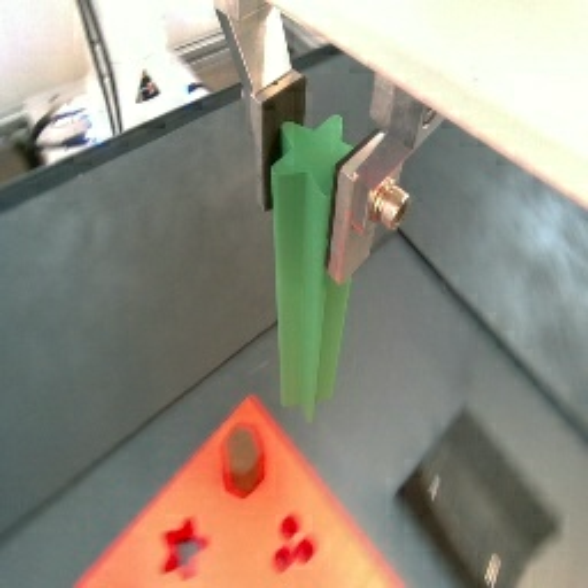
Behind the spot at pixel [76, 538], at a greater camera distance, sits the spot at pixel [382, 253], by 19.1 centimetres.
The depth of the spot at pixel [469, 228] exceeds that of the spot at pixel [118, 320] by 12.3 centimetres.
The vector from the spot at pixel [26, 191] to the spot at pixel [65, 37] has a length of 52.7 centimetres.
The distance of the spot at pixel [76, 538] from the spot at pixel [118, 320] is about 16.6 centimetres.
